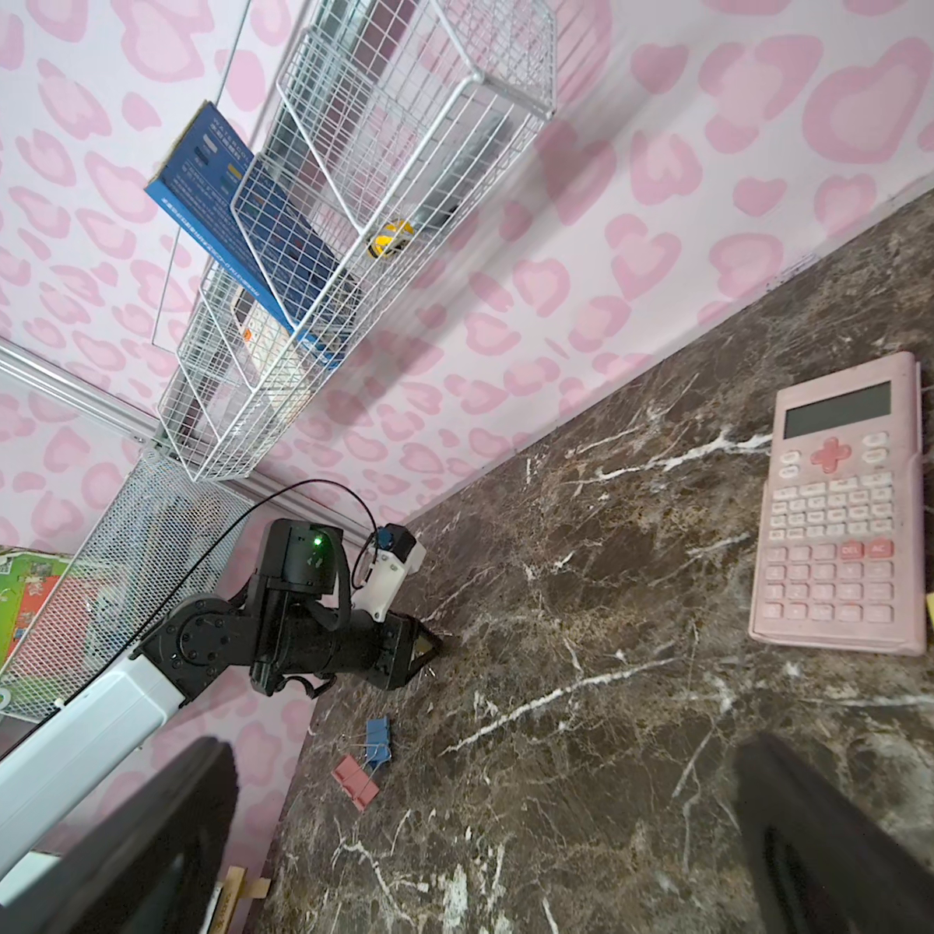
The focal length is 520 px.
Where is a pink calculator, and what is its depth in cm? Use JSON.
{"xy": [837, 595], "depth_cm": 27.3}
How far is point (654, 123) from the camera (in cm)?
39.8
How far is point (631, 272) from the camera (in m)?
0.49
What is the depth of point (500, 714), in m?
0.47
